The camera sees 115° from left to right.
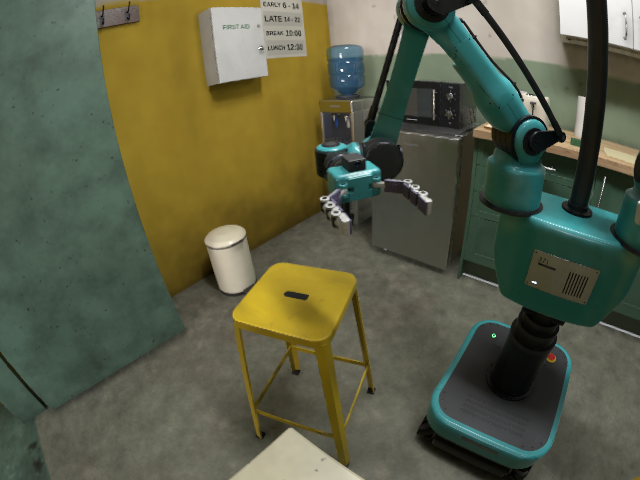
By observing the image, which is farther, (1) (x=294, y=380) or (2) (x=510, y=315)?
(2) (x=510, y=315)

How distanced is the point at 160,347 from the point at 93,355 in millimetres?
385

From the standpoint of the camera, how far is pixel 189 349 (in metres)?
1.504

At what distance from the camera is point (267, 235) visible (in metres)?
2.405

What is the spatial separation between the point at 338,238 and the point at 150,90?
162.4 centimetres

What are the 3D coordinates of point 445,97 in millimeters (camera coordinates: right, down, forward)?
(675, -767, 1507)

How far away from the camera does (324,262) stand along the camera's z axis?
2.112m

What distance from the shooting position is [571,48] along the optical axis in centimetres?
119.1

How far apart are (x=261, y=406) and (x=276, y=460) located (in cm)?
94.6

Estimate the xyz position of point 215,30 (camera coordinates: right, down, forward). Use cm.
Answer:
(-57.5, -115.3, 142.7)

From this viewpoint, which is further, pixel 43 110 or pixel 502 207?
pixel 43 110

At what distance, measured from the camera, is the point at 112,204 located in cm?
116.0

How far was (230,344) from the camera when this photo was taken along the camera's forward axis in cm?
153.0

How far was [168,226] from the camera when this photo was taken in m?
1.757

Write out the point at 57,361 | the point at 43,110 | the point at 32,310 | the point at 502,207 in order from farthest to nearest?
the point at 57,361
the point at 32,310
the point at 43,110
the point at 502,207

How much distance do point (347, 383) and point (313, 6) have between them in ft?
8.378

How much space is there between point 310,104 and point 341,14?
31.74 inches

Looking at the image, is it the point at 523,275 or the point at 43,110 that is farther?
the point at 43,110

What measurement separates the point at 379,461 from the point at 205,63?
2.135 metres

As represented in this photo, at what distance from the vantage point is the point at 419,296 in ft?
5.665

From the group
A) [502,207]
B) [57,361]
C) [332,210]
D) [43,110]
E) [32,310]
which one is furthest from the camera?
[57,361]

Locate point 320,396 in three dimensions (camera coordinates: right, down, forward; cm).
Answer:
(0.2, 66.0, 123.6)

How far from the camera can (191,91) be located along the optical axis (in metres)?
1.603
